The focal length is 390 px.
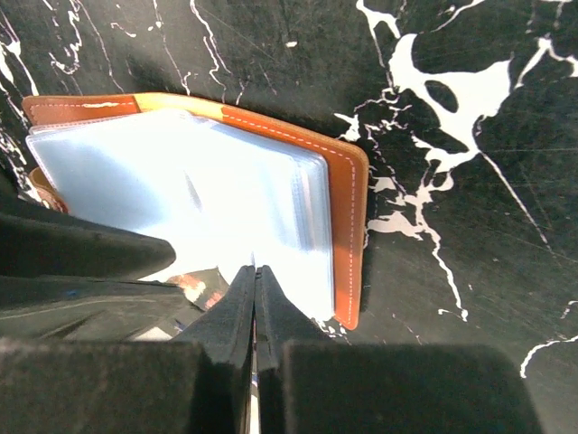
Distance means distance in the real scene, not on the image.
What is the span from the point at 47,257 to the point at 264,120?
102 millimetres

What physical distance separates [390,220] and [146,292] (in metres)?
0.095

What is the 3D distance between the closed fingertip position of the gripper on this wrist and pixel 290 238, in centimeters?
1.8

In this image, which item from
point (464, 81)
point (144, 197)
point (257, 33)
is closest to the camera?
point (464, 81)

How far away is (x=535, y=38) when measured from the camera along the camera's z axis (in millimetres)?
81

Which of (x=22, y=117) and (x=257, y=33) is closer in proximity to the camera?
(x=257, y=33)

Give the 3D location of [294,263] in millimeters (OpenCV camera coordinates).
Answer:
(2, 19, 160)

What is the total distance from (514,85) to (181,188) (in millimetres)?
133

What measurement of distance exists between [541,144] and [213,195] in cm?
11.6

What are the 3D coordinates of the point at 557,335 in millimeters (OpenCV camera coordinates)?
(85, 38, 129)

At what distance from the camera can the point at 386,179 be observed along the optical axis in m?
0.125

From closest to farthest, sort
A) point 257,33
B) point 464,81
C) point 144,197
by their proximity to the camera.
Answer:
point 464,81 → point 257,33 → point 144,197

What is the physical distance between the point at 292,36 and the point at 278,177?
0.043 meters

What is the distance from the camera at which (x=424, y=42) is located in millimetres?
92

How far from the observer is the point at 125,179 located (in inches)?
6.68

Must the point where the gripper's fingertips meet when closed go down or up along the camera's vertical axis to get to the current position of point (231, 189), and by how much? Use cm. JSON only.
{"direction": "up", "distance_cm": 3.2}

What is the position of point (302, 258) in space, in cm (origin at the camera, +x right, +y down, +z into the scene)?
(0.5, 1.6, 15.5)

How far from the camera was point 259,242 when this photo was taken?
6.61 inches

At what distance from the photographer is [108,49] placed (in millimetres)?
158

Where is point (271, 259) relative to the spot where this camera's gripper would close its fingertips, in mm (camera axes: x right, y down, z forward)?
(5, -2, 22)

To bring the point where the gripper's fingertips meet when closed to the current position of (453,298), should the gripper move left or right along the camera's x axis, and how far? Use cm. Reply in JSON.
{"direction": "right", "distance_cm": 7.2}

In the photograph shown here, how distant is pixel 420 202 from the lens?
0.405 ft

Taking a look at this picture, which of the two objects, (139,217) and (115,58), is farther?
(139,217)

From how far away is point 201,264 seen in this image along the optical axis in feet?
0.693

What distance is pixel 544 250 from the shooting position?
11.1 cm

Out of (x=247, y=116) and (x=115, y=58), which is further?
(x=115, y=58)

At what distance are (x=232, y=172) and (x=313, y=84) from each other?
0.047m
